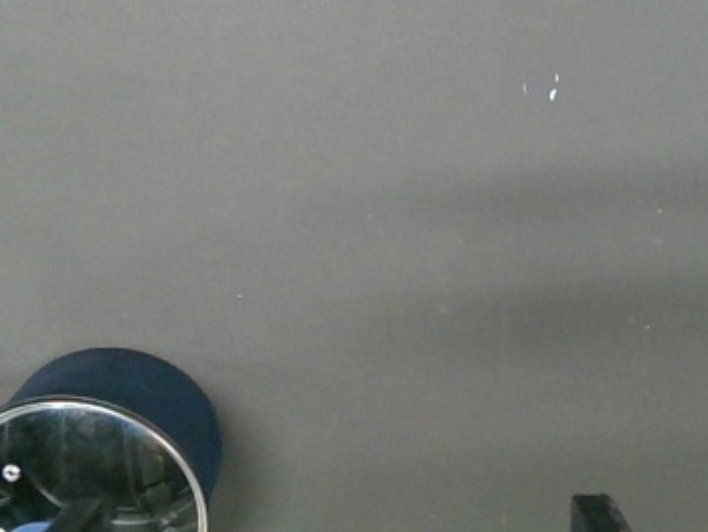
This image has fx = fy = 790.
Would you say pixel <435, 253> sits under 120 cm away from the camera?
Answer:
yes
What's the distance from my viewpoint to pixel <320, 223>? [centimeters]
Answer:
54.1 cm
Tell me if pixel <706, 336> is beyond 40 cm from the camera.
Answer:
yes
